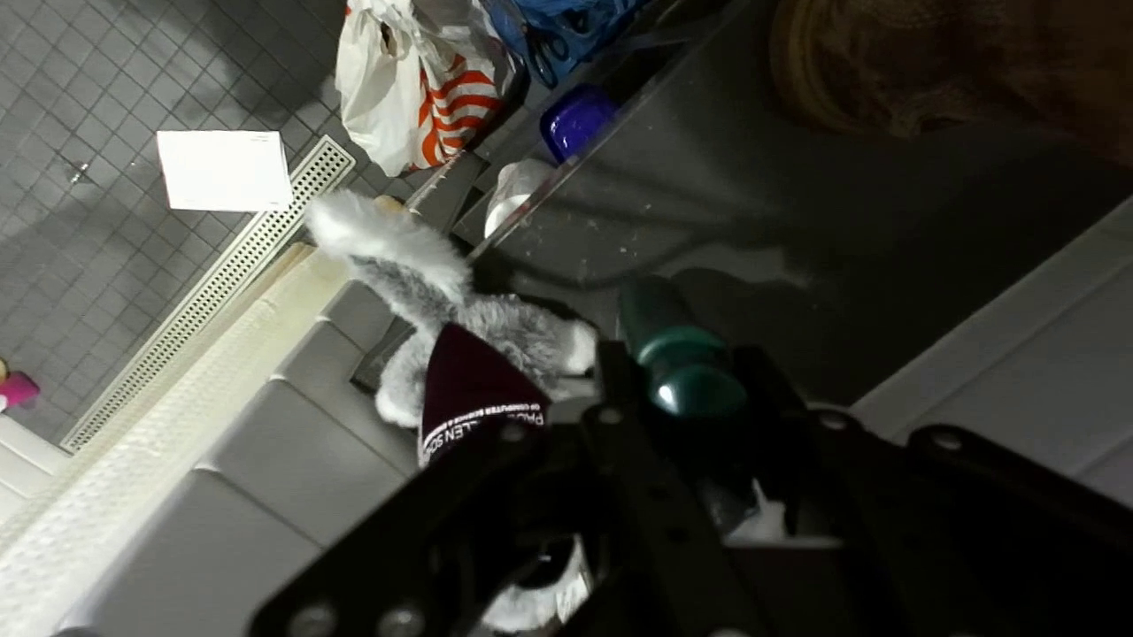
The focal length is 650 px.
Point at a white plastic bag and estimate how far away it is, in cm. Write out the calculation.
Position in the image: (427, 67)
Edge pixels: (337, 88), (507, 88)
Size in the image = 507 − 337 = 170 px
Physical size ≈ 26.9 cm
Depth = focal length × physical size / size in the image = 650 × 26.9 / 170 = 102.9 cm
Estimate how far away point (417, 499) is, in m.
0.10
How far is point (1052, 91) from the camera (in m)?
0.16
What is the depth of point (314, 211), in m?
0.26
